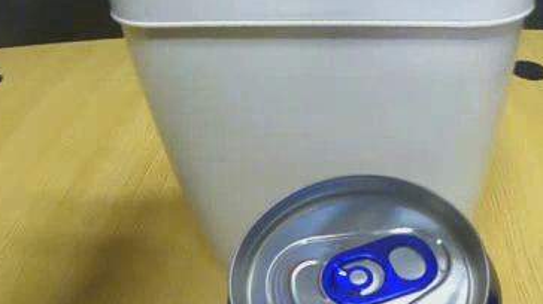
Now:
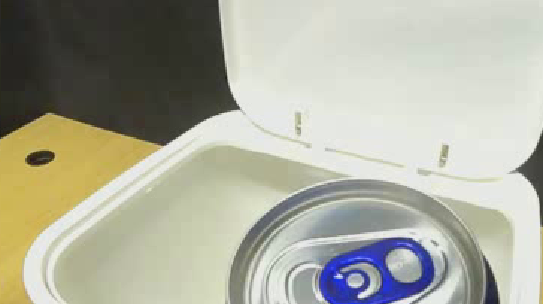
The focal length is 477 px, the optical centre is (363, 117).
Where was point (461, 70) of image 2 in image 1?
out of view
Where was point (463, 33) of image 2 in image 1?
out of view
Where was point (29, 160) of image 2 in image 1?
out of view
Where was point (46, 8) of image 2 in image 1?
out of view
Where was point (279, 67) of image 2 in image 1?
out of view
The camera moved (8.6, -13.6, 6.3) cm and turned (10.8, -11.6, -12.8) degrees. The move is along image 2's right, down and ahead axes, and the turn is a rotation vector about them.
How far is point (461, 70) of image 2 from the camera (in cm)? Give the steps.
In image 1: out of view, so can't triangulate
Depth: about 22.8 cm
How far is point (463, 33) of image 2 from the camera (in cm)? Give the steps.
In image 1: out of view, so can't triangulate
Depth: about 21.9 cm
